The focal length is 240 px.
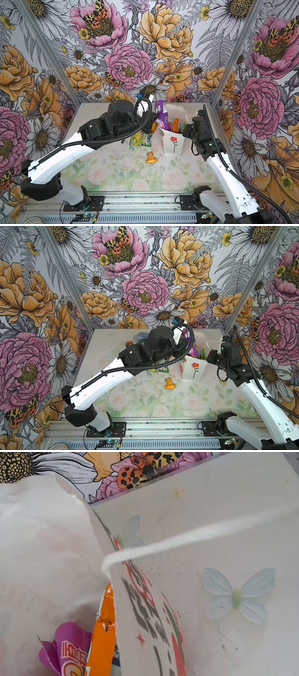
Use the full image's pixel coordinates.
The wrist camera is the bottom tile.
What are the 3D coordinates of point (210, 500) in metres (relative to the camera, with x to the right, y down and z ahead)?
(0.113, -0.107, 0.473)

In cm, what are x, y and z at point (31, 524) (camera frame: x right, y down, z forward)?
(-9.1, -2.8, 18.8)

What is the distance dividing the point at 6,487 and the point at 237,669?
31.5 centimetres

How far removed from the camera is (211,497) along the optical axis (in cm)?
47.6

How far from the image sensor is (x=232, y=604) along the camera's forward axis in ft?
1.18

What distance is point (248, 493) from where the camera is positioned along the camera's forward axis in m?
0.46

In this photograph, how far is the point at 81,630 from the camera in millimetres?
237

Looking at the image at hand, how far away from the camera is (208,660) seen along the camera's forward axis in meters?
0.33

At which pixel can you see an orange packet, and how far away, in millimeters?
(100, 660), 216 millimeters

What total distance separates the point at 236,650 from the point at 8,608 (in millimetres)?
284

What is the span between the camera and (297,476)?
1.476ft

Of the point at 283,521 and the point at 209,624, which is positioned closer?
the point at 209,624

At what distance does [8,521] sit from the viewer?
18.2 cm

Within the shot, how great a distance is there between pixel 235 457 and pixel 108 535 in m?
0.46

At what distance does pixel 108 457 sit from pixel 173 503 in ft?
0.53

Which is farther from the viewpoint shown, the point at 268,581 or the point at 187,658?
the point at 268,581

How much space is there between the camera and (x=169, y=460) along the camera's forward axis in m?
0.55

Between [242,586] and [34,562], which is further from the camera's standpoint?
[242,586]
